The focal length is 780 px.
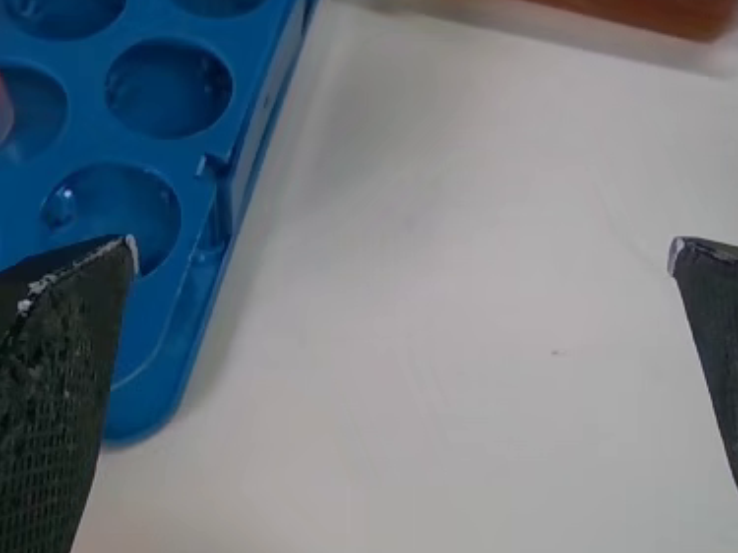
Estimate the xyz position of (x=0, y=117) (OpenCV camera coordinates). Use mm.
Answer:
(-89, -39, 181)

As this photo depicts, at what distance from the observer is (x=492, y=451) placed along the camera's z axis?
7.48 inches

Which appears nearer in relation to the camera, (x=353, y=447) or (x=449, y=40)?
(x=353, y=447)

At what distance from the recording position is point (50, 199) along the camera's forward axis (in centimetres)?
15.2

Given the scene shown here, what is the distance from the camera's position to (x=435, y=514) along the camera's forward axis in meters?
0.18

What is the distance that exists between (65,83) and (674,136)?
6.86 inches

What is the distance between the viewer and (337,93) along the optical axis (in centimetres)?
22.5

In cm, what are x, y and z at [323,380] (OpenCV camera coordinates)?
(-1.1, 2.5, 19.1)

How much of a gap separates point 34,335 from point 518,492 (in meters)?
0.14

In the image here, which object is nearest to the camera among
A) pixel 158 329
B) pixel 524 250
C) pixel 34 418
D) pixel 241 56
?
pixel 34 418

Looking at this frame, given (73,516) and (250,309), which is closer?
(73,516)

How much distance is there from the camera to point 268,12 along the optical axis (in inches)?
6.95

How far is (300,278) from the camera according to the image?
20.1cm

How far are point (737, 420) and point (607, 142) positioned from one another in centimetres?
15.4

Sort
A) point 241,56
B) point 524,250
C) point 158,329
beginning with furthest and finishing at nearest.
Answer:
point 524,250 → point 241,56 → point 158,329

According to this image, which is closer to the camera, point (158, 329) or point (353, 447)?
point (158, 329)

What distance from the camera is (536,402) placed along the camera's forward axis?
196mm

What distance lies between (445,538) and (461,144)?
10.6cm

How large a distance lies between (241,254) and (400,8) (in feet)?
0.32

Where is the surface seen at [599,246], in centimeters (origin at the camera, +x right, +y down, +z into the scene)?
(6.3, -0.9, 21.7)

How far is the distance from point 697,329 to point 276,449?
11.0 centimetres

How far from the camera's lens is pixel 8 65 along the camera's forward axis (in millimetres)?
164

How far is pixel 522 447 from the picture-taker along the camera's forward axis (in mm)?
191
